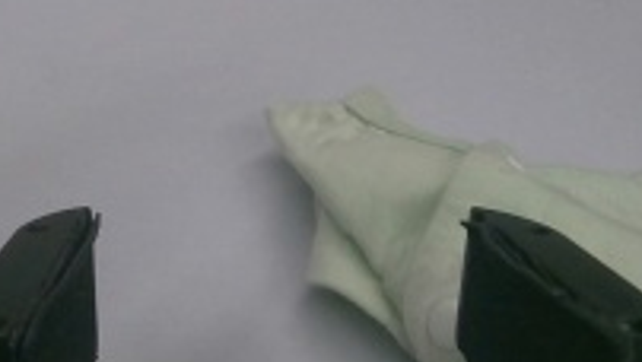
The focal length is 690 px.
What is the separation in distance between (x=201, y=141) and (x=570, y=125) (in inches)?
4.43

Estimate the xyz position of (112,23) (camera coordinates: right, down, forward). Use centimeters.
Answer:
(-6.5, -4.9, 20.9)

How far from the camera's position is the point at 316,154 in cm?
17.2

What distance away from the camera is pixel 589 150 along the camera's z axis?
217mm

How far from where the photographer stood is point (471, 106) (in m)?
0.218

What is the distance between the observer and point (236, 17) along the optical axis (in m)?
0.223

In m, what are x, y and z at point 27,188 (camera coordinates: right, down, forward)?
(-0.073, 0.002, 0.162)

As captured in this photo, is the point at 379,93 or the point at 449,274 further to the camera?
the point at 379,93

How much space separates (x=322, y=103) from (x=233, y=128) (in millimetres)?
29

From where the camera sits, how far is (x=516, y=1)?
26.1 centimetres

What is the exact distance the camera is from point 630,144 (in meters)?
0.223

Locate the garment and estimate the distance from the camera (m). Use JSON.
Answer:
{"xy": [424, 204], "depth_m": 0.149}

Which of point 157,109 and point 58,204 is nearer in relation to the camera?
point 58,204

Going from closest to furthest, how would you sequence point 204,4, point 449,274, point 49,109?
1. point 449,274
2. point 49,109
3. point 204,4

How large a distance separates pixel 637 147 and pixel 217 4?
0.442 feet

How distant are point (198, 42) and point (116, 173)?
59 mm

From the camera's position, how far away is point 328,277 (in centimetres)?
15.7

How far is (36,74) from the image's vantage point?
0.188 meters
